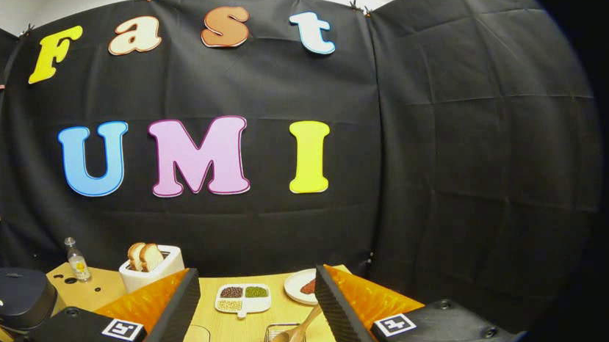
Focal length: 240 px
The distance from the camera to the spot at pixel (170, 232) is 75.2 centimetres.
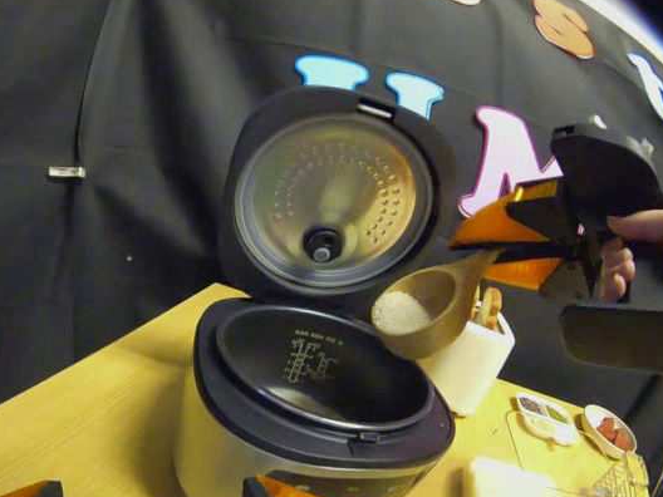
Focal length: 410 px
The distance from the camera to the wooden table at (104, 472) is 26.4 centimetres.
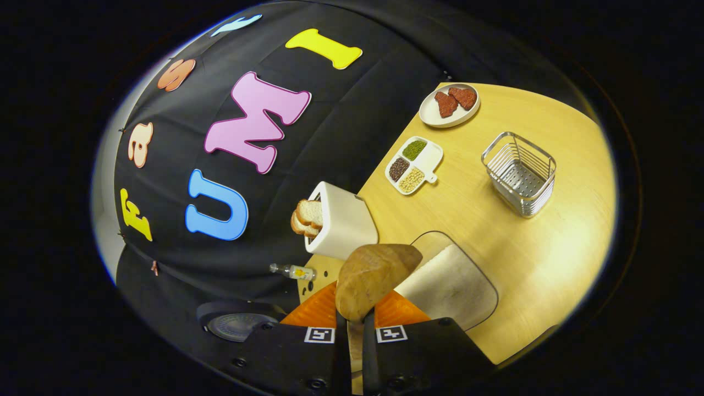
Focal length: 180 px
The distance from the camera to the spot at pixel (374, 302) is 8.2 centimetres.
